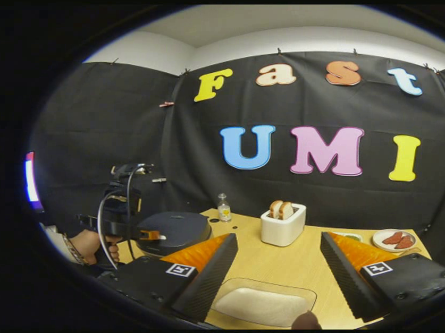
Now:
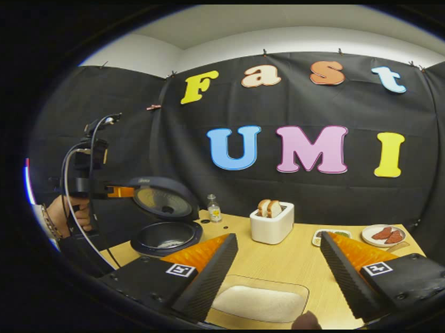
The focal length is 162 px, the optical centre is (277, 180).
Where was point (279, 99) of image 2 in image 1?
[294, 98]
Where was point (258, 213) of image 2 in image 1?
[270, 214]
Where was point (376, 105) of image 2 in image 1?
[391, 107]
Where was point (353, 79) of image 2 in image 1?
[369, 80]
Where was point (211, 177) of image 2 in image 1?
[223, 176]
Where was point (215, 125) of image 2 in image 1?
[229, 123]
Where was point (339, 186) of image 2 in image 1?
[353, 189]
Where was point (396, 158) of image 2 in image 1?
[411, 162]
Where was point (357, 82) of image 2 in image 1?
[373, 83]
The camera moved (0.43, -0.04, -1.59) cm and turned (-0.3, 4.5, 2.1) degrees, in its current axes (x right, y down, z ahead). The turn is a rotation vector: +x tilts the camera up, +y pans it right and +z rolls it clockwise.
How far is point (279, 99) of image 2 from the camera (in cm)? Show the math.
Match in image 1: (294, 98)
Lens distortion: too large to triangulate
Depth ≈ 68.8 cm
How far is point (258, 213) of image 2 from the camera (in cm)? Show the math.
Match in image 1: (270, 214)
Lens distortion: too large to triangulate
Depth ≈ 60.1 cm
